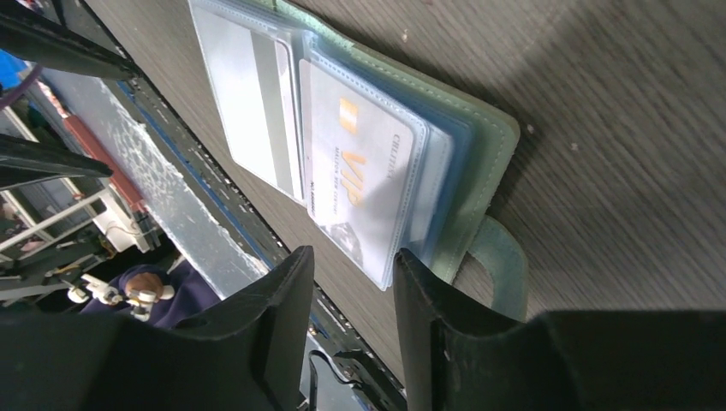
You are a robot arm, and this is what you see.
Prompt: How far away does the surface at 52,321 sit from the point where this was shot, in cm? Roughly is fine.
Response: approx. 3 cm

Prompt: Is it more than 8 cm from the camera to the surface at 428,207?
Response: yes

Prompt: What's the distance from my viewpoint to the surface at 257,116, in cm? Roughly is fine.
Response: approx. 17 cm

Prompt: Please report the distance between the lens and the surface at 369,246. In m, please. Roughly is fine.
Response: approx. 0.15 m

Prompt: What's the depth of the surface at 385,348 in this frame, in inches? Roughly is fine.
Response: approx. 11 in

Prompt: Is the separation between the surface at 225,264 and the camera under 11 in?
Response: no

